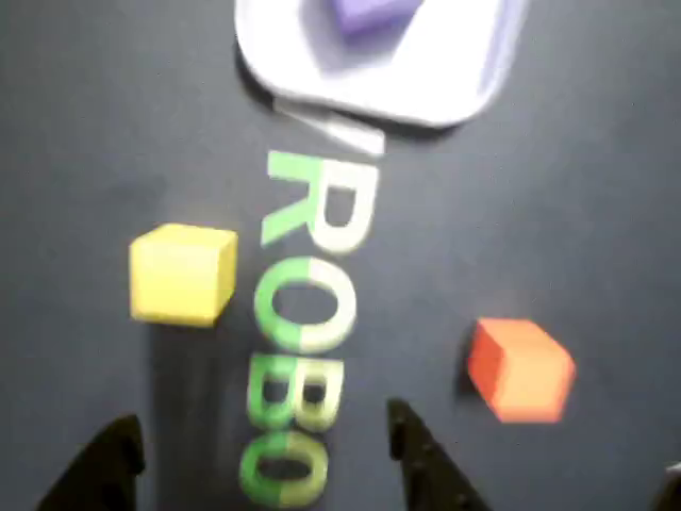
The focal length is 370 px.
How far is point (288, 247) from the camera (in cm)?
13.7
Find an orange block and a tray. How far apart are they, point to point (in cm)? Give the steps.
Orange block: pixel (519, 369), depth ≈ 12.7 cm
Tray: pixel (447, 96), depth ≈ 12.1 cm
Gap across the image ≈ 9.5 cm
Depth gap = 12.7 - 12.1 = 0.6 cm
Straight-line distance = √(gap across the image² + depth gap²) = √(9.5² + 0.6²) = 9.5 cm
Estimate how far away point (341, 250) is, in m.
0.138
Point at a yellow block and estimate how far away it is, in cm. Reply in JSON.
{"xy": [181, 272], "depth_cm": 11.2}
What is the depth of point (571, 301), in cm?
14.9
